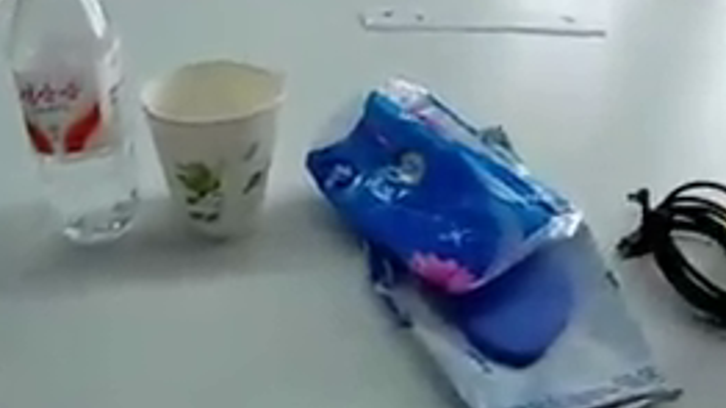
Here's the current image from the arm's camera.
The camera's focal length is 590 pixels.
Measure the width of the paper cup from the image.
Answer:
6.1 cm.
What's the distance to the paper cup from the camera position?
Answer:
26.9 cm.
